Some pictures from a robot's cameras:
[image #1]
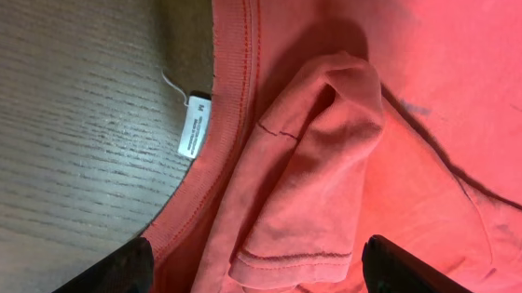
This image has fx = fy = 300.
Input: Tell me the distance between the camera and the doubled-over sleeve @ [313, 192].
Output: 15.6 centimetres
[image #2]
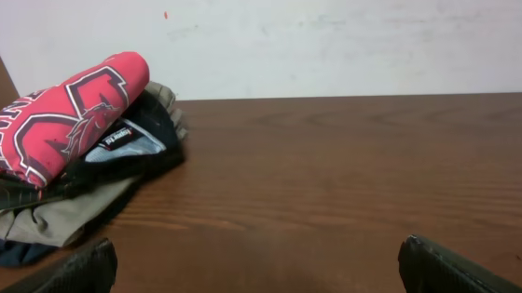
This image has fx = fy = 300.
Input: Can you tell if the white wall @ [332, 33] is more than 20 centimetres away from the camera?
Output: yes
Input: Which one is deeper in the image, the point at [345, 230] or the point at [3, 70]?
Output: the point at [3, 70]
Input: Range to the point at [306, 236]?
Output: 30.9 centimetres
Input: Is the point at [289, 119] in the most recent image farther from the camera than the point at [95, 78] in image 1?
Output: yes
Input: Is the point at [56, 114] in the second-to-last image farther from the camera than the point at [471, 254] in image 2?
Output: no
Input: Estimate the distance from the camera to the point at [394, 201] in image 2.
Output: 34.7 centimetres
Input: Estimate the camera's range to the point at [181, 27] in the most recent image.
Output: 54.7 centimetres
